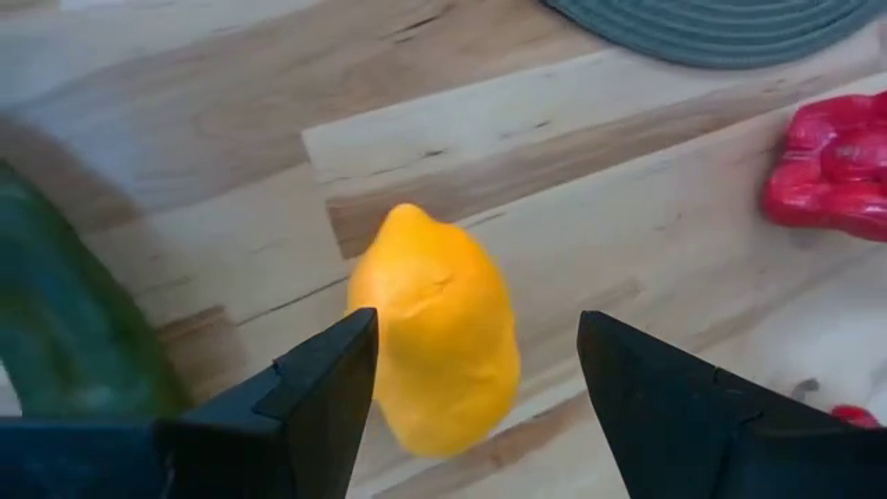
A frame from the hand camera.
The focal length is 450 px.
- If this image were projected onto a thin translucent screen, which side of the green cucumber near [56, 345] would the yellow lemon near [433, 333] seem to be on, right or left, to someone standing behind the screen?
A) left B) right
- A
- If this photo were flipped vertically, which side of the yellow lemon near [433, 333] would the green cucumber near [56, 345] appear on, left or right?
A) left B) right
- A
